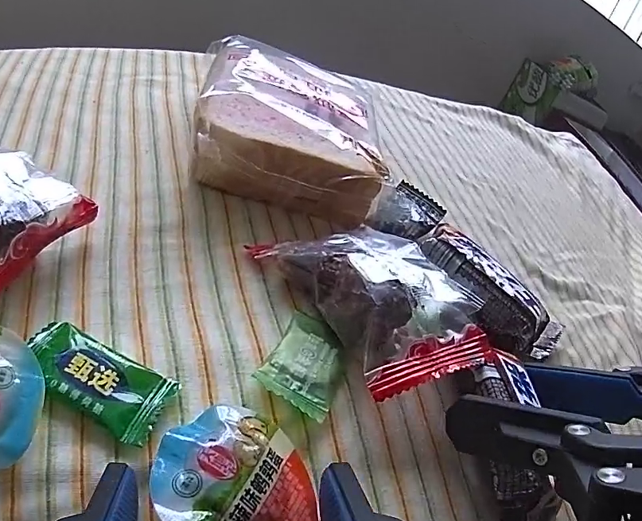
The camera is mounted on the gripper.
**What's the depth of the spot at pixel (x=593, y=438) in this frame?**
10.4 cm

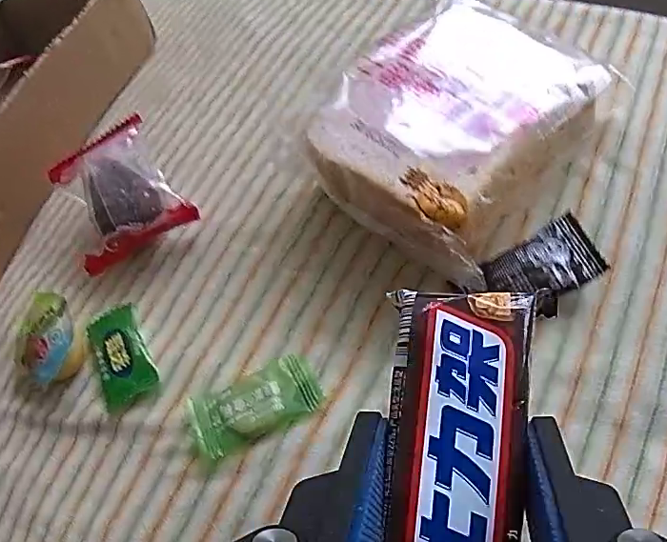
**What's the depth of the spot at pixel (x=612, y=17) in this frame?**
25.6 cm

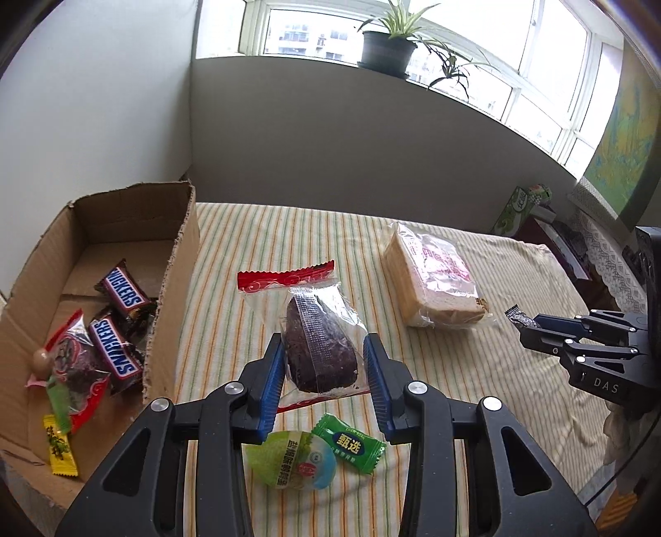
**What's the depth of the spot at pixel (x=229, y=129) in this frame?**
55.4 cm

